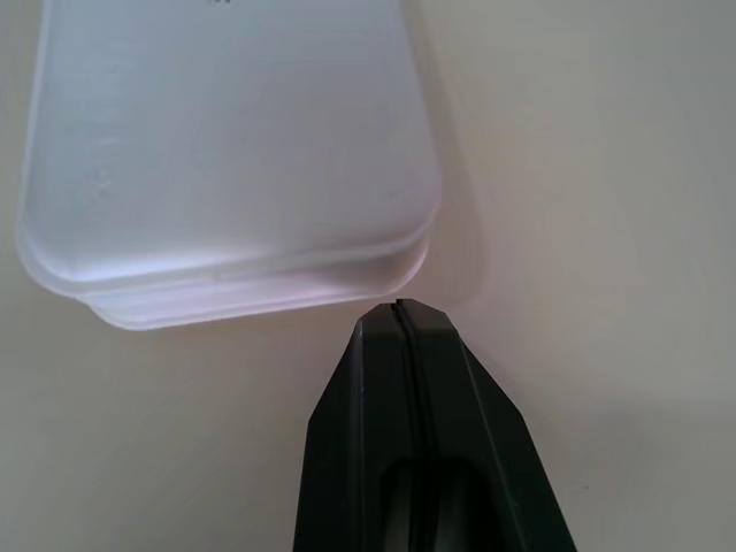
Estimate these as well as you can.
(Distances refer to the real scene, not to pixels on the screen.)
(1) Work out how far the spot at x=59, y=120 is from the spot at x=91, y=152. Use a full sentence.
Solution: The estimated distance from the spot at x=91, y=152 to the spot at x=59, y=120 is 0.012 meters.
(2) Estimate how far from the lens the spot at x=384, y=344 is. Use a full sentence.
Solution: From the lens, the spot at x=384, y=344 is about 0.072 meters away.
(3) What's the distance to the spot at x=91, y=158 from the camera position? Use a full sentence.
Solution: The photo places the spot at x=91, y=158 at a depth of 0.095 meters.
